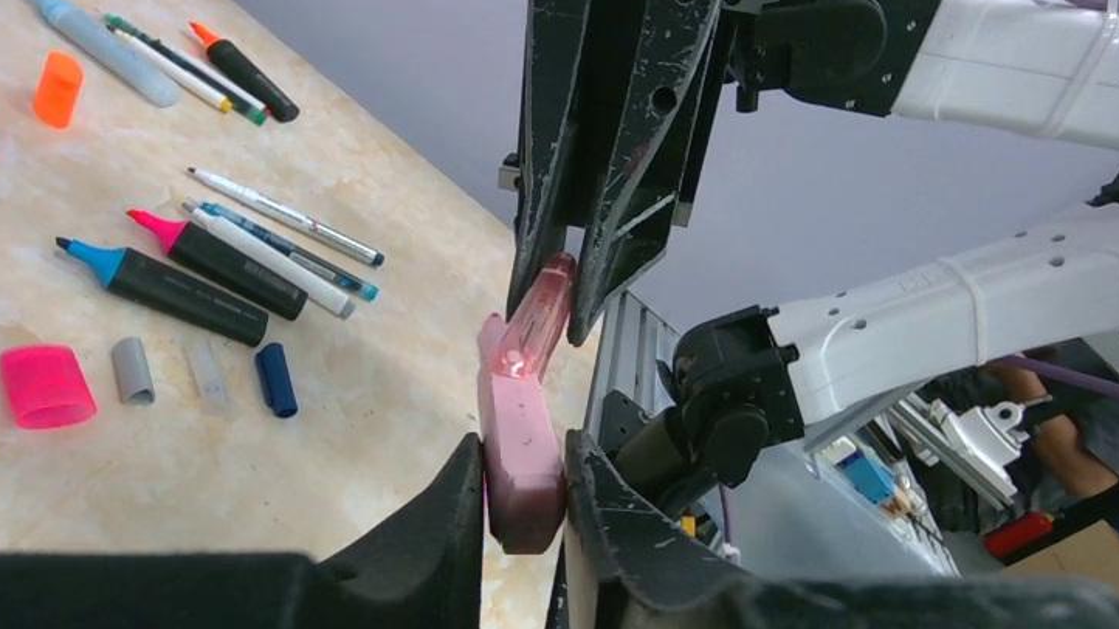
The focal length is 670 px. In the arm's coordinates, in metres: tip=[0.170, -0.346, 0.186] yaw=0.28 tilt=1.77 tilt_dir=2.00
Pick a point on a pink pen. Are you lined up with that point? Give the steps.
Pink pen: at (516, 344)
Where the gripper would land if it went straight down: below the image
Error right in the image ≈ -0.009 m
Error up in the image ≈ 0.024 m
Image right, in the arm's axes = (cos(yaw), sin(yaw)) = (cos(0.28), sin(0.28)) = (0.961, 0.276)
Image up, in the arm's axes = (-sin(yaw), cos(yaw)) = (-0.276, 0.961)
Move = error right × image right + error up × image up = -0.009 × (0.961, 0.276) + 0.024 × (-0.276, 0.961) = (-0.015, 0.021) m
New position = tip + move = (0.170, -0.346) + (-0.015, 0.021) = (0.155, -0.325) m
Length of the move = √((-0.015)² + 0.021²) = 0.026 m
Lined up (within 0.02 m)? 0.026 ≥ 0.02, so no
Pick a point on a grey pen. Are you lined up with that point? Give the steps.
Grey pen: at (324, 234)
Where the gripper would land if it went straight down: below the image
Error right in the image ≈ -0.059 m
Error up in the image ≈ 0.305 m
Image right, in the arm's axes = (cos(yaw), sin(yaw)) = (cos(0.28), sin(0.28)) = (0.961, 0.276)
Image up, in the arm's axes = (-sin(yaw), cos(yaw)) = (-0.276, 0.961)
Move = error right × image right + error up × image up = -0.059 × (0.961, 0.276) + 0.305 × (-0.276, 0.961) = (-0.141, 0.277) m
New position = tip + move = (0.170, -0.346) + (-0.141, 0.277) = (0.029, -0.069) m
Length of the move = √((-0.141)² + 0.277²) = 0.311 m
Lined up (within 0.02 m)? 0.311 ≥ 0.02, so no
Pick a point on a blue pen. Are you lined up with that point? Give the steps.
Blue pen: at (366, 290)
Where the gripper would land if it went straight down: below the image
Error right in the image ≈ -0.019 m
Error up in the image ≈ 0.273 m
Image right, in the arm's axes = (cos(yaw), sin(yaw)) = (cos(0.28), sin(0.28)) = (0.961, 0.276)
Image up, in the arm's axes = (-sin(yaw), cos(yaw)) = (-0.276, 0.961)
Move = error right × image right + error up × image up = -0.019 × (0.961, 0.276) + 0.273 × (-0.276, 0.961) = (-0.094, 0.257) m
New position = tip + move = (0.170, -0.346) + (-0.094, 0.257) = (0.076, -0.089) m
Length of the move = √((-0.094)² + 0.257²) = 0.274 m
Lined up (within 0.02 m)? 0.274 ≥ 0.02, so no
